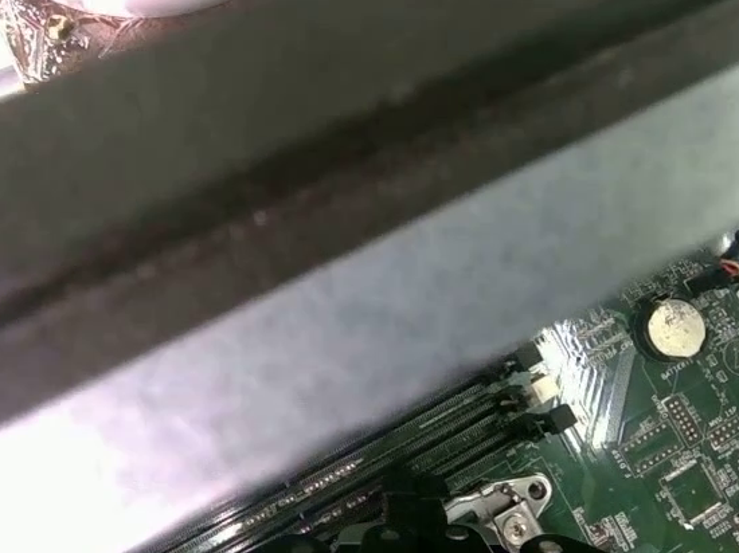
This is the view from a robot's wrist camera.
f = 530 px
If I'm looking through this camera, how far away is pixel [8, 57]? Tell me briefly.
Looking through the camera, pixel [8, 57] is about 8.5 inches away.

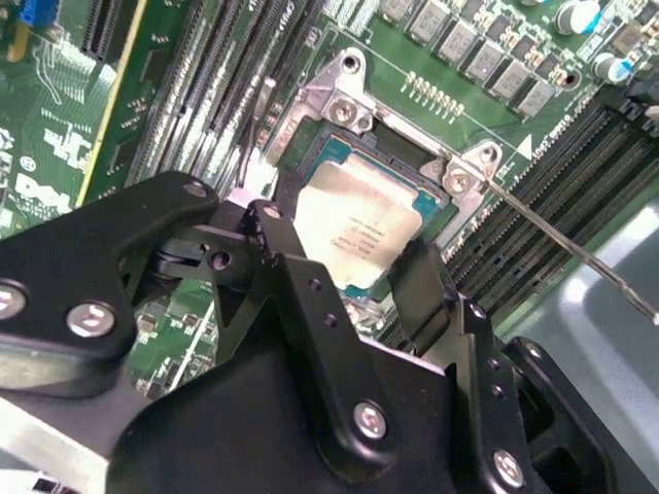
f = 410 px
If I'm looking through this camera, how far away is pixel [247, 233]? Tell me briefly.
Looking through the camera, pixel [247, 233] is about 4.3 inches away.

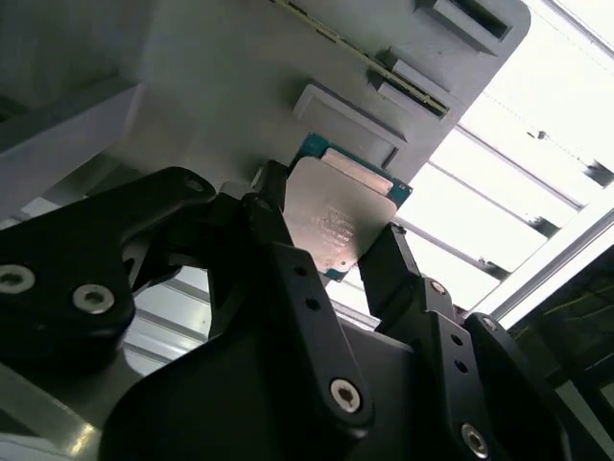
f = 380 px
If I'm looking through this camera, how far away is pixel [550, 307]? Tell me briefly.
Looking through the camera, pixel [550, 307] is about 52.2 inches away.

